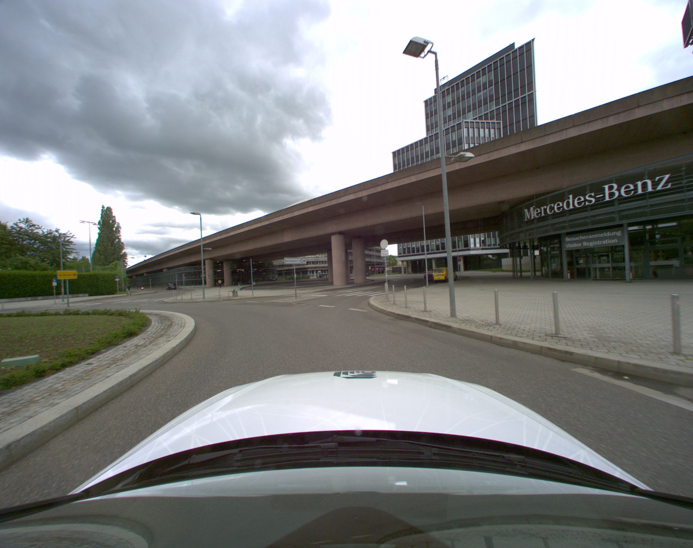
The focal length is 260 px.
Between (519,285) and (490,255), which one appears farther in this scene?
(490,255)

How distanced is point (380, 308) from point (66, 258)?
56749 mm

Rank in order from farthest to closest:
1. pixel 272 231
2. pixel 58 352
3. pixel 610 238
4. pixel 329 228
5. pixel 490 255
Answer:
pixel 490 255 → pixel 272 231 → pixel 329 228 → pixel 610 238 → pixel 58 352

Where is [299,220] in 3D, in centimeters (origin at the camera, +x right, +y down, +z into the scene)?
(-804, -796, 4018)

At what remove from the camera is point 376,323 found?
27.5 ft

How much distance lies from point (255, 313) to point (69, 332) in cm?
625

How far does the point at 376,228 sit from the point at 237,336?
3049cm

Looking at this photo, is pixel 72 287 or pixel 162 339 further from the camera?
pixel 72 287

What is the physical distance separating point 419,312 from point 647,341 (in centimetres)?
537

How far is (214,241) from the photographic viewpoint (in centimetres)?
5692

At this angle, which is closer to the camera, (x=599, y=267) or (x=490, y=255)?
(x=599, y=267)

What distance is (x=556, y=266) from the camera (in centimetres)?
2697

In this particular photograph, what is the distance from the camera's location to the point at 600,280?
19457 millimetres

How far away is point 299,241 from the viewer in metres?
45.9

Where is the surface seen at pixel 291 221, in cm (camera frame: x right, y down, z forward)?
(-955, -790, 4104)

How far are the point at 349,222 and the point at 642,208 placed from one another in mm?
27302

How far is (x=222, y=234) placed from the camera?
174 ft

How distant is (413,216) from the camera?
30.1 m

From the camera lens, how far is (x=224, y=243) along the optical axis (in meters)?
59.5

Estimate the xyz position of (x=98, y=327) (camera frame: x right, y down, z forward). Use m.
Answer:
(-9.14, 1.95, 9.36)

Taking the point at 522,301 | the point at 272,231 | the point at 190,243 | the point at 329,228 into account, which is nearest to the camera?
the point at 522,301

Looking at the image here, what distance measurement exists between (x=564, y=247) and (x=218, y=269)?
8148cm

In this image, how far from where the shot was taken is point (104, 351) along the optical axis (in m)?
5.60
